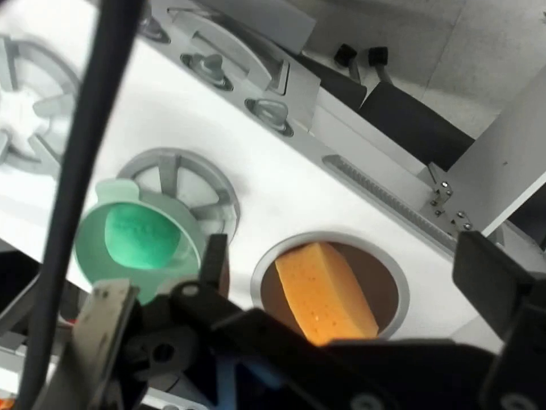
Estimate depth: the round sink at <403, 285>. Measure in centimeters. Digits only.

41.9

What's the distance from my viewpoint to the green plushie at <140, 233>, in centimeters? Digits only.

33.7

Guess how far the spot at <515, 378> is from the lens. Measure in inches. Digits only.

3.0

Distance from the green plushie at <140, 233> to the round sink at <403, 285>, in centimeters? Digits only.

25.9

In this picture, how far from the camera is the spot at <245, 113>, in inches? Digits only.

14.5

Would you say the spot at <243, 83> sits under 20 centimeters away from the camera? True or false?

false

